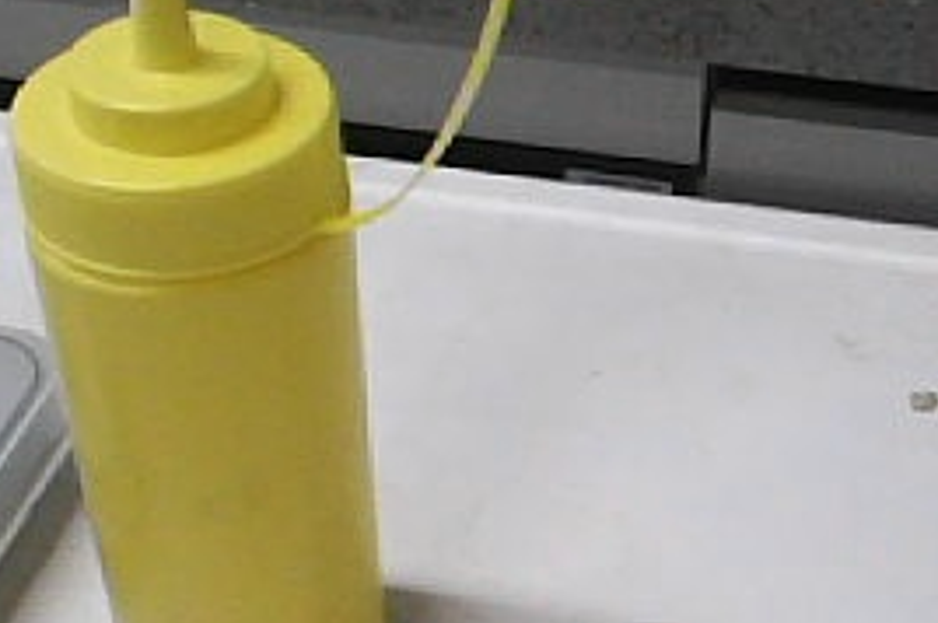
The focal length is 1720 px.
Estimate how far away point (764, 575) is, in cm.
45.6
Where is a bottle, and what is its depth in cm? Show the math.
Position in the image: (180, 169)
Edges: (57, 354), (359, 310)
Size in pixels = sqrt((359 - 57)**2 + (354 - 310)**2) = 305 px
Actual size ~ 5.7 cm
Depth = focal length * actual size / size in pixels = 1720 * 5.7 / 305 = 32.1 cm
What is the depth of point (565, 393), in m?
0.514
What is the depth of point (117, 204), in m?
0.302
